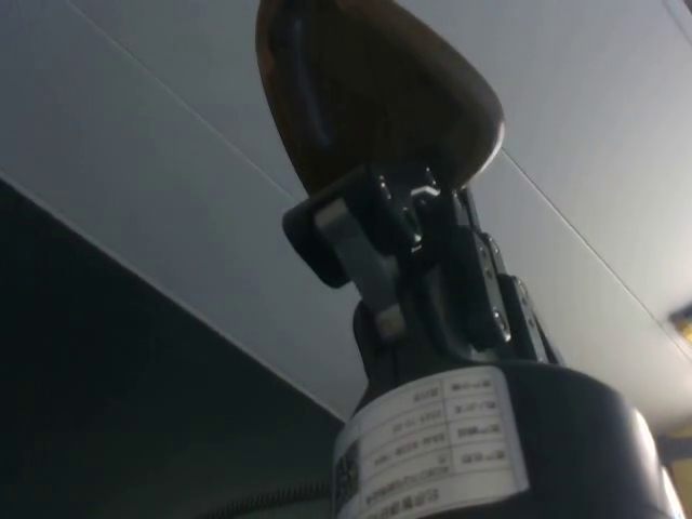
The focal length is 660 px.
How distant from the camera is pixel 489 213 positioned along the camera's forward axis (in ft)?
4.654

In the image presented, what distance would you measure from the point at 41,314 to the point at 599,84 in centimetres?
115.7

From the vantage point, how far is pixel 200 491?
1422 millimetres

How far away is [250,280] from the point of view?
1456 mm

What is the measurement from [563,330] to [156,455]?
3.280 ft

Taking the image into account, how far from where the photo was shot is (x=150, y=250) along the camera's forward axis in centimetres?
138.6

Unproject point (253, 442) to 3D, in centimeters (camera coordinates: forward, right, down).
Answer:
(155.0, -22.2, 40.3)

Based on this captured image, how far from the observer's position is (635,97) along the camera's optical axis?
1283mm

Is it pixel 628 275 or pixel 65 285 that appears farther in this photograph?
pixel 628 275

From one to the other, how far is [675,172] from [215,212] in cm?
96.2

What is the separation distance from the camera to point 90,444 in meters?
1.312

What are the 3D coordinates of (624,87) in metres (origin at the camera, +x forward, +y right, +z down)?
(1.268, 0.528, -0.352)

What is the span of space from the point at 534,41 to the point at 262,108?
513 mm

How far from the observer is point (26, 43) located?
113.6 cm

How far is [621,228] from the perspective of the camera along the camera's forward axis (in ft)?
4.822

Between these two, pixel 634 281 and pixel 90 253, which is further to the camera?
pixel 634 281

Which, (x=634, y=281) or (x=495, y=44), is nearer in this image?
(x=495, y=44)

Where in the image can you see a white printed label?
(443, 438)
